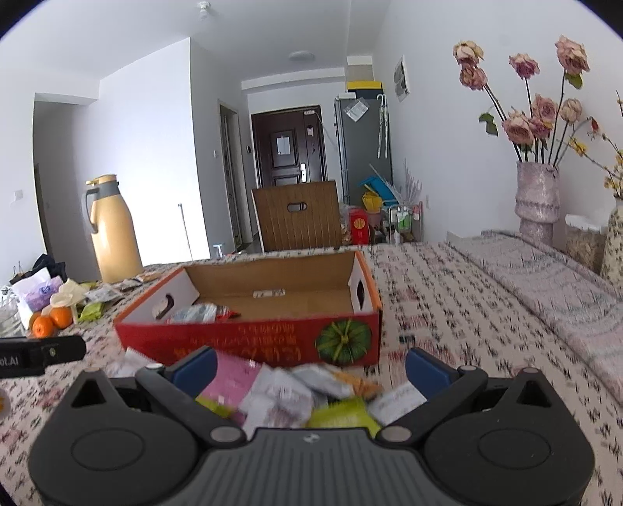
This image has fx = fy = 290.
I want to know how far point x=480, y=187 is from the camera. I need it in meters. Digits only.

1.072

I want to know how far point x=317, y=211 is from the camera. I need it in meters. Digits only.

1.304

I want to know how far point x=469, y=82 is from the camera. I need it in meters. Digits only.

0.479

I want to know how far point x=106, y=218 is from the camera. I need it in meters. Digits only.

0.632

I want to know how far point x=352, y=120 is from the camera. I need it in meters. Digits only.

2.729

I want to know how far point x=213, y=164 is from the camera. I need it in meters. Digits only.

3.002

